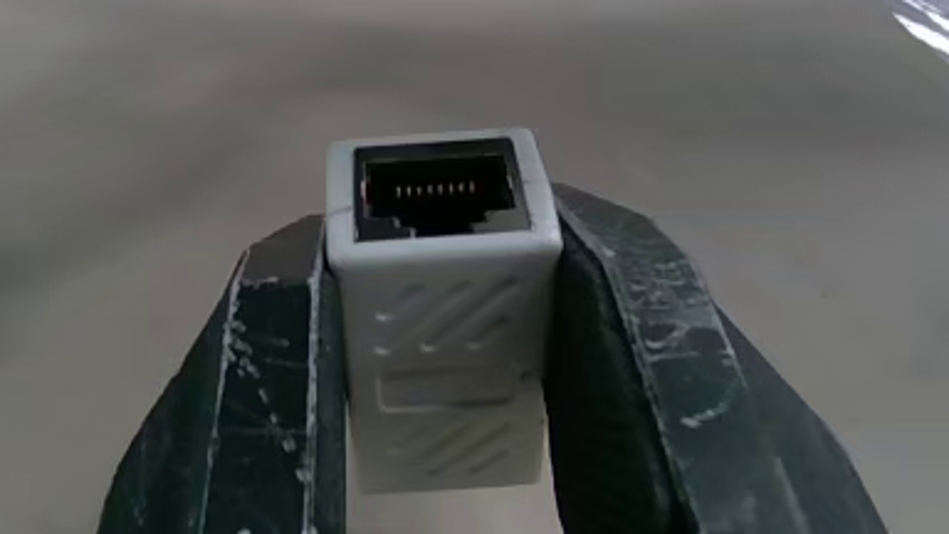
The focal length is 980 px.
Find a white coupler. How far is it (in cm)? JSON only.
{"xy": [443, 238], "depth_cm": 8.3}
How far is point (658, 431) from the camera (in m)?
0.063
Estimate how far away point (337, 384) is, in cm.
7.7
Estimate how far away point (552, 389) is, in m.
0.088
